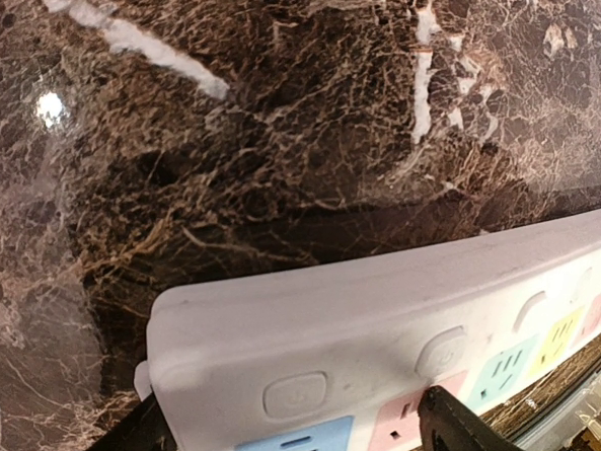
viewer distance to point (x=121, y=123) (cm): 6.7
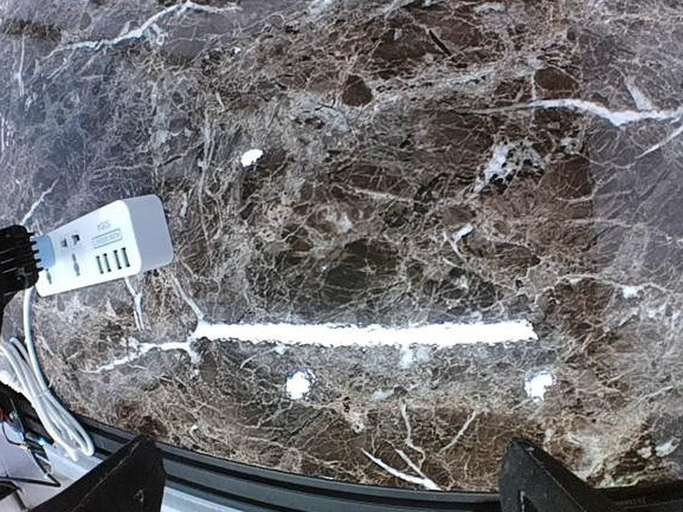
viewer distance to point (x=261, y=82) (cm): 21.0
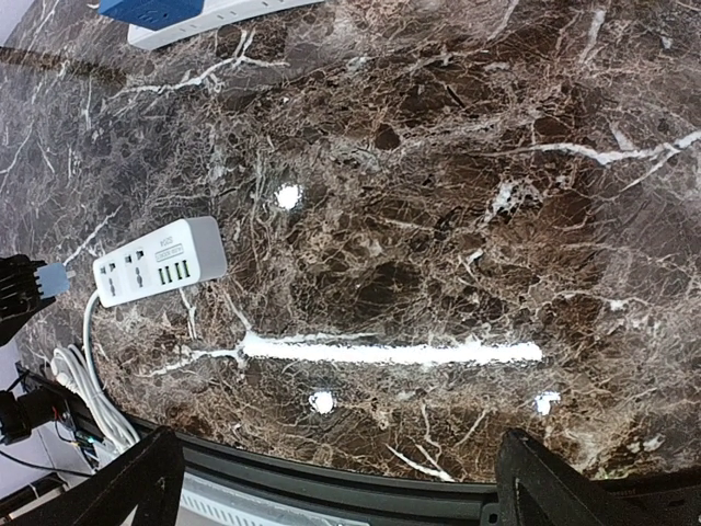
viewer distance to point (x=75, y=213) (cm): 37.5
